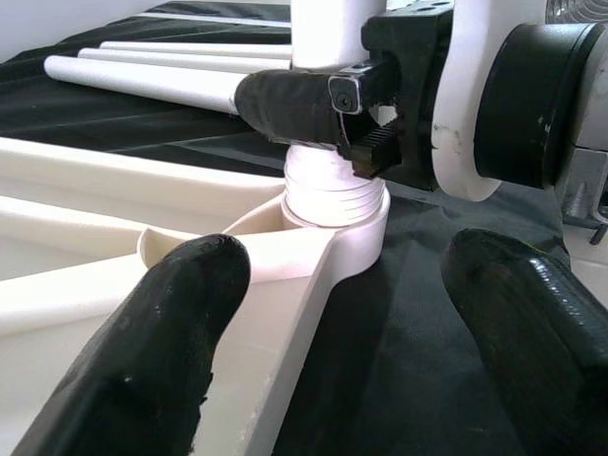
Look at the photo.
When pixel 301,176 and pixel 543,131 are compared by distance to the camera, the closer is pixel 543,131.
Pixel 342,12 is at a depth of 15.7 centimetres.
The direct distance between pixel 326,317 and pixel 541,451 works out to 18.9 centimetres.
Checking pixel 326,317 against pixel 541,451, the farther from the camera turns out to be pixel 326,317.
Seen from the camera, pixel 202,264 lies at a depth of 8.1 centimetres.
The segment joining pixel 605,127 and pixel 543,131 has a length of 1.4 centimetres.
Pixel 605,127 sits 9.9 centimetres from the camera.
